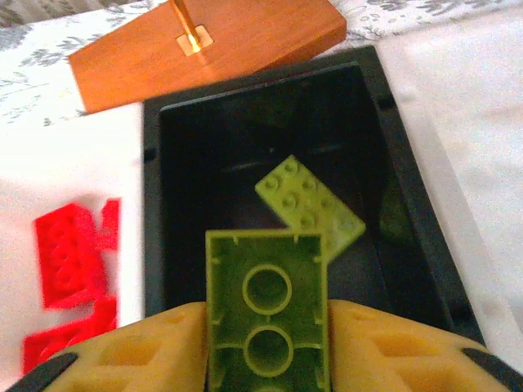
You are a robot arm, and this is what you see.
Were the two exactly the same model, which would appear tinier in this gripper's view, the red lego at (71, 263) or the green brick at (267, 338)?
a) the green brick
b) the red lego
b
Would shifting the red lego at (71, 263) a little to the left in the picture bring it closer to the green brick at (267, 338) there?
a) yes
b) no
b
Which side should I shove the red lego at (71, 263) from, left or right, so it slides out of the frame across the more distant side edge?
a) left
b) right
a
